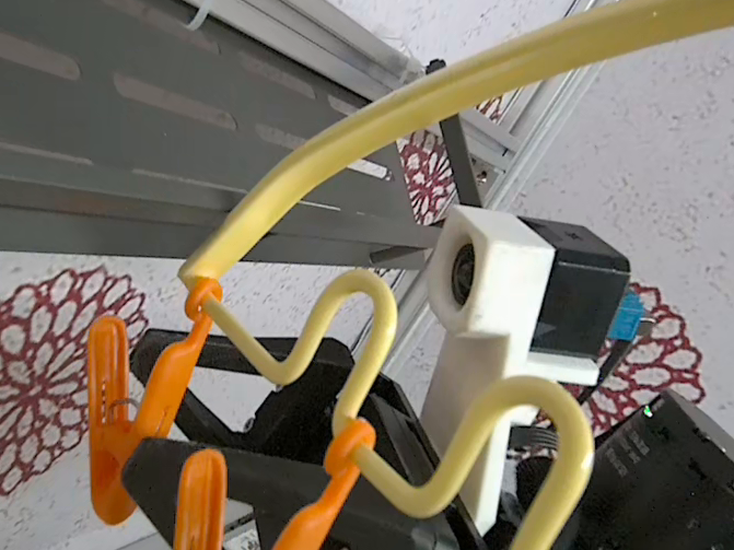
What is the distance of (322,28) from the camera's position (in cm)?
37.4

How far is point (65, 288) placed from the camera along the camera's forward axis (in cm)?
38.0

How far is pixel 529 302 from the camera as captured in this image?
214mm

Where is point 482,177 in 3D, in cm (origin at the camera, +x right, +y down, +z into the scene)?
(10.7, -9.1, 76.4)

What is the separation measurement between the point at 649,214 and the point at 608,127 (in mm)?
87

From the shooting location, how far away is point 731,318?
714 mm

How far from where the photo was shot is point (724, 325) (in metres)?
0.716

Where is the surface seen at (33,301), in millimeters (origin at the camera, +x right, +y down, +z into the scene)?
(-178, 13, 366)

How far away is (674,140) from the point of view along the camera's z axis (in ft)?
2.398

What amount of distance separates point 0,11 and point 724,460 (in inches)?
10.35

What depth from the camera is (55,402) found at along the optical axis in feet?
1.419

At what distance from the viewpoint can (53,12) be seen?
8.58 inches

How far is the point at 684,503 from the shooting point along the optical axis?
263 millimetres

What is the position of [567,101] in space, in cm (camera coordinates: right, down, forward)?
(18.5, -15.8, 75.6)
